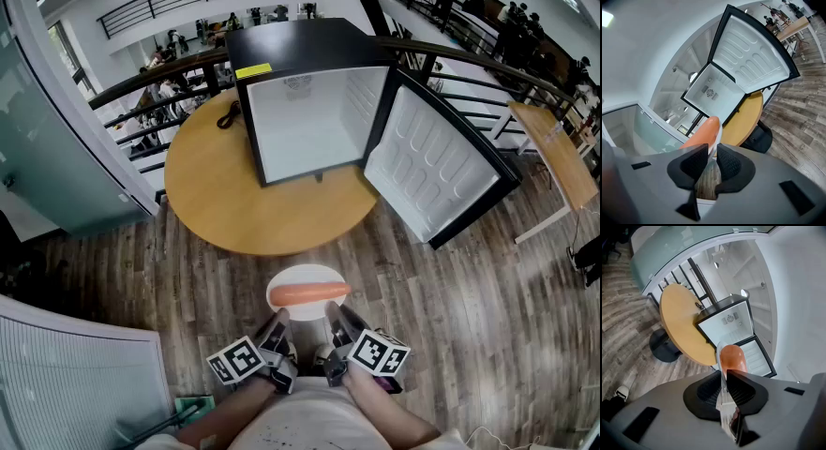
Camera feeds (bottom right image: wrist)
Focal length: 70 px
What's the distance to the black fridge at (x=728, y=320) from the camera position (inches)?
28.9 inches or so.

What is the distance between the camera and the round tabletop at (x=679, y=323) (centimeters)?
I'd say 40.6 centimeters.

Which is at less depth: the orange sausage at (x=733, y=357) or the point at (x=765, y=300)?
Pretty sure it's the orange sausage at (x=733, y=357).

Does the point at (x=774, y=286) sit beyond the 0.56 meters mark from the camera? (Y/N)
Y

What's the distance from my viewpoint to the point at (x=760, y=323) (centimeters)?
362.2 centimeters, roughly.

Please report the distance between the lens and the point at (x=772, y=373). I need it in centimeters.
About 37.2 centimeters from the camera.

